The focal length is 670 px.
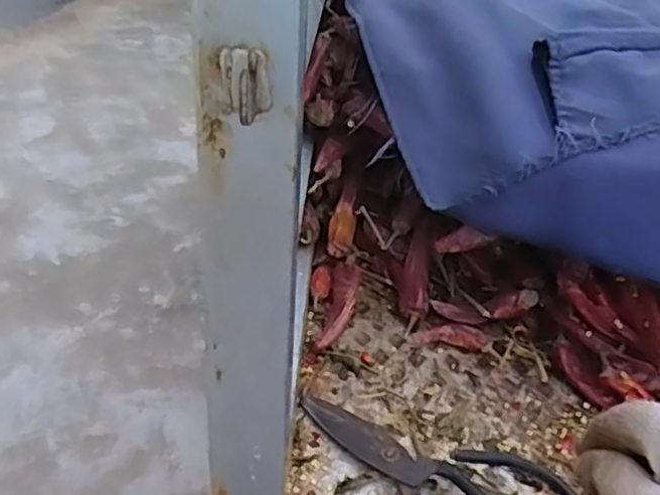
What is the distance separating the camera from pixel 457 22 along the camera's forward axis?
56.3cm

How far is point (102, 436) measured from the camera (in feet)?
3.612

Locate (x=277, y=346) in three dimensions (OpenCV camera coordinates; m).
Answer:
(-0.023, 0.044, 0.296)

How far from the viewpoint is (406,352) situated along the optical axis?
0.496m

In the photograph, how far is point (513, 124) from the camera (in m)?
0.491

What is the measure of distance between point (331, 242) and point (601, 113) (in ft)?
0.781

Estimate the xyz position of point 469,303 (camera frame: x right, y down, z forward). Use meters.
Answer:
(0.113, 0.045, 0.542)

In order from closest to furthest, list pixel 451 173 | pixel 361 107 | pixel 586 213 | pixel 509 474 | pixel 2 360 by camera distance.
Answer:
pixel 509 474 → pixel 586 213 → pixel 451 173 → pixel 361 107 → pixel 2 360

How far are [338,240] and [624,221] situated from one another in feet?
0.770

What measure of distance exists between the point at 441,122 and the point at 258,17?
30.5 centimetres

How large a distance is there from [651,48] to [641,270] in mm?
202

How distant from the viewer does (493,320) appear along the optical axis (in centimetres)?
52.5

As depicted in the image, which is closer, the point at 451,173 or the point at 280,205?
the point at 280,205

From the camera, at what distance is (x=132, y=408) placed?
1154 millimetres

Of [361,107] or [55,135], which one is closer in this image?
[361,107]

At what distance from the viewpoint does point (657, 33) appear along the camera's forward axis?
57.1 cm

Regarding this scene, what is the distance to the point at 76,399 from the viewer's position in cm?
116.7

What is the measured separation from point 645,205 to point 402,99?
199 millimetres

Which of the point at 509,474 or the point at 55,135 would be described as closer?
the point at 509,474

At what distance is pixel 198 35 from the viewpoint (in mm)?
234

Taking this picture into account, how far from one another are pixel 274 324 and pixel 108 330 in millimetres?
1156

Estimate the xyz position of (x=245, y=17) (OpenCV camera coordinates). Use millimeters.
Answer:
(-29, -81, 233)

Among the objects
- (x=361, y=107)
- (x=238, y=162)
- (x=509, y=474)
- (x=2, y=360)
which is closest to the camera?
(x=238, y=162)
